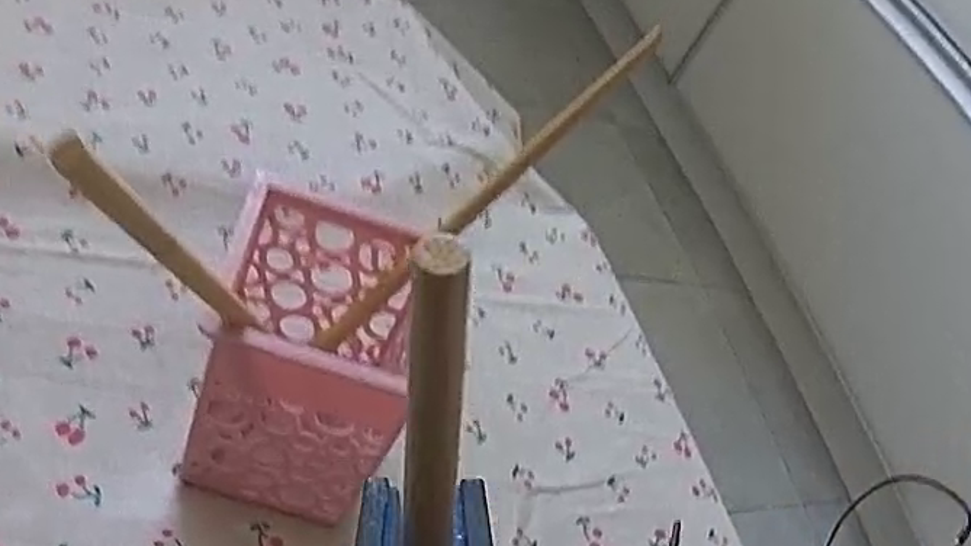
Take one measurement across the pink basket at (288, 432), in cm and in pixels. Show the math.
Physical size ≈ 11.8 cm
Edges: (276, 509), (347, 210)
Size in the image = sqrt((347 - 276)^2 + (509 - 210)^2) = 307 px
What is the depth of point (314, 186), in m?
0.464
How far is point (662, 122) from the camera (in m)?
1.223
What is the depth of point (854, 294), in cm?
88.0
